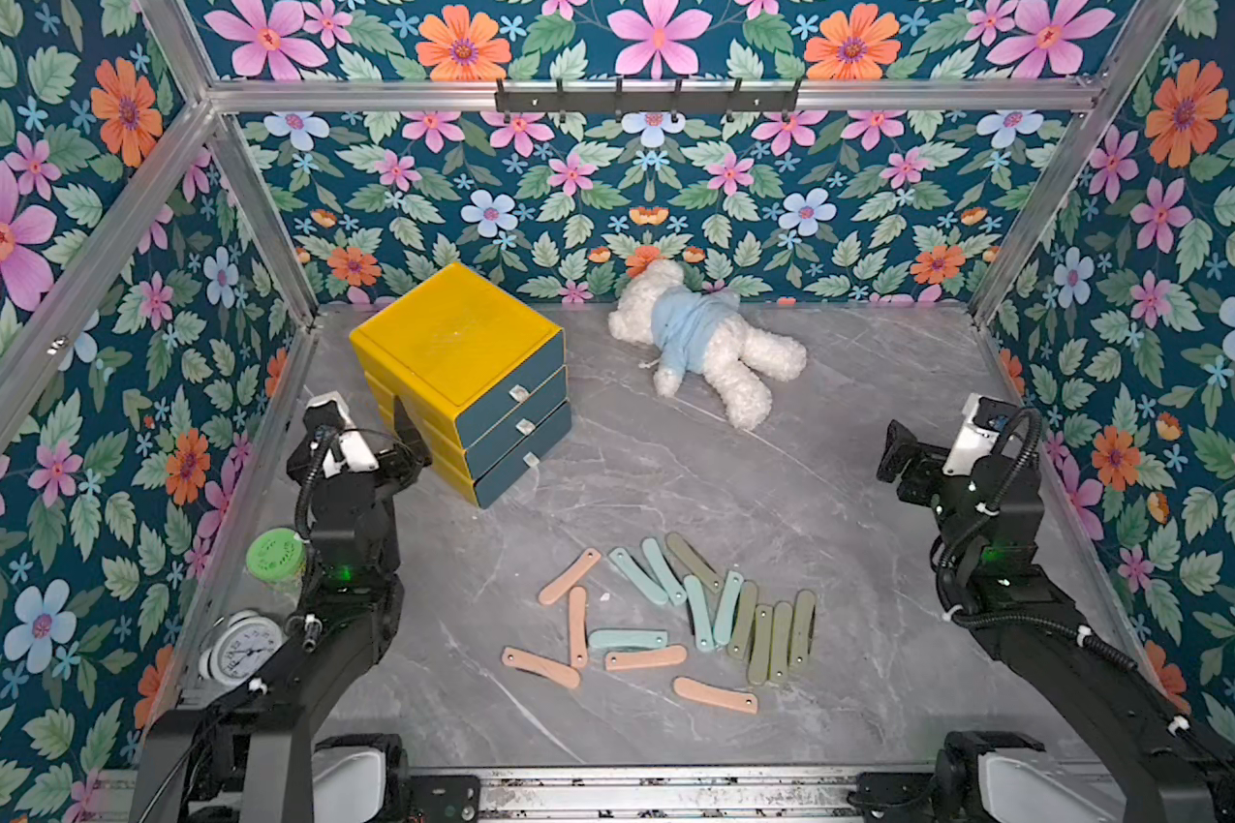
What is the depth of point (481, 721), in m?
0.816
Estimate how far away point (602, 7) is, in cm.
86.8
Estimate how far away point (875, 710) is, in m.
0.823
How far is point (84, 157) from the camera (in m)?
0.762
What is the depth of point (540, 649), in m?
0.865
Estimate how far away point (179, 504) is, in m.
0.931
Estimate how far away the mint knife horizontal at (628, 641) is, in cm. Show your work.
Opposite edges: (588, 641), (668, 641)
True span ≈ 9.8 cm
Span in pixels = 668 - 588 = 80 px
Focal length ≈ 710 px
Depth = focal length · true span / span in pixels = 710 · 9.8 / 80 = 87.0 cm
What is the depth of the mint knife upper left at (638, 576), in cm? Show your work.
Opposite edges: (612, 548), (663, 604)
True span ≈ 9.5 cm
Span in pixels = √((663 - 612)² + (604 - 548)²) = 76 px
Depth = focal length · true span / span in pixels = 710 · 9.5 / 76 = 88.8 cm
